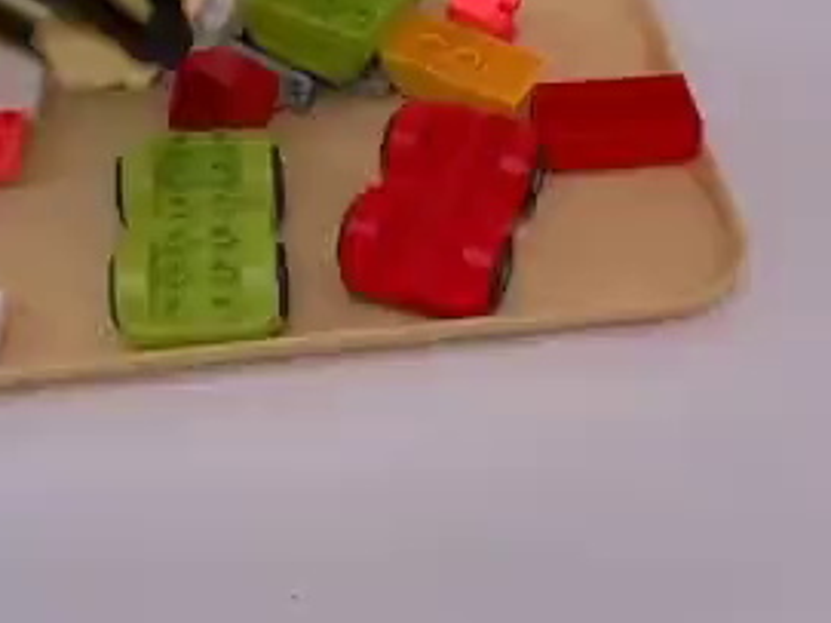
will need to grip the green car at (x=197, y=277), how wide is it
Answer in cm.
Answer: 5.4 centimetres
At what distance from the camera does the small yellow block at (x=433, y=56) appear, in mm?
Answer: 499 millimetres
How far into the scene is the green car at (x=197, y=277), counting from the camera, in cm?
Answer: 42.4 centimetres
